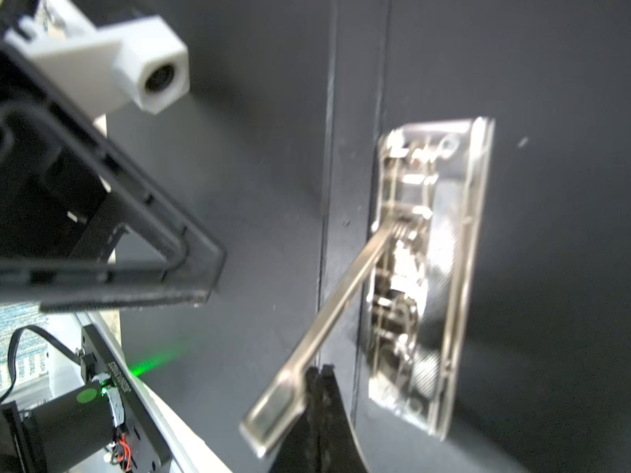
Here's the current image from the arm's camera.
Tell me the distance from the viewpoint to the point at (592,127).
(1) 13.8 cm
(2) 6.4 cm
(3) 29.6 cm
2

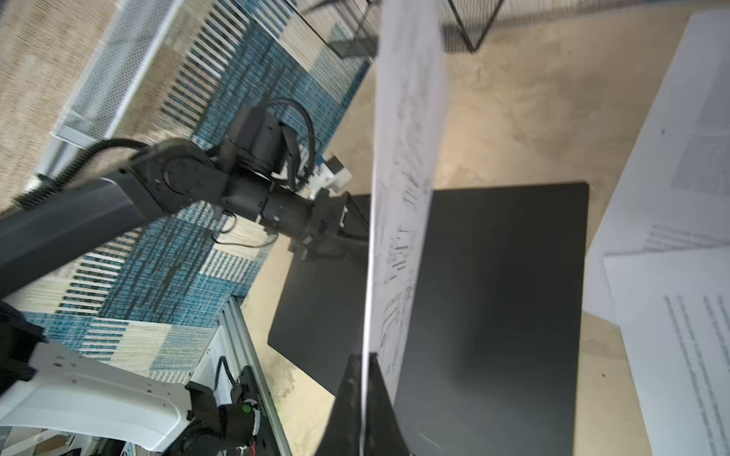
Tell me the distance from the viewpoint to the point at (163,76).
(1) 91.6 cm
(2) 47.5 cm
2

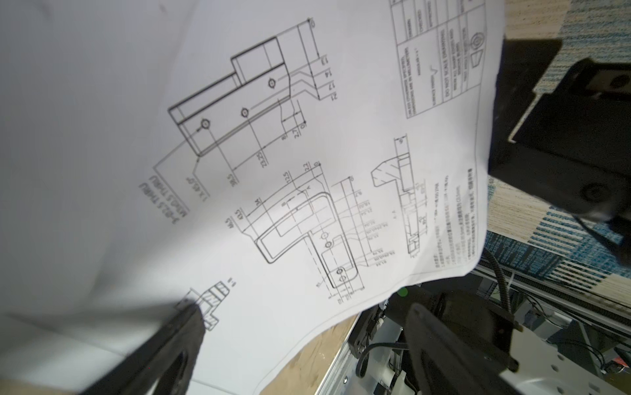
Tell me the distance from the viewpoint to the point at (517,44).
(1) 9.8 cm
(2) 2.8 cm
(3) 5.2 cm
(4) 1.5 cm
1

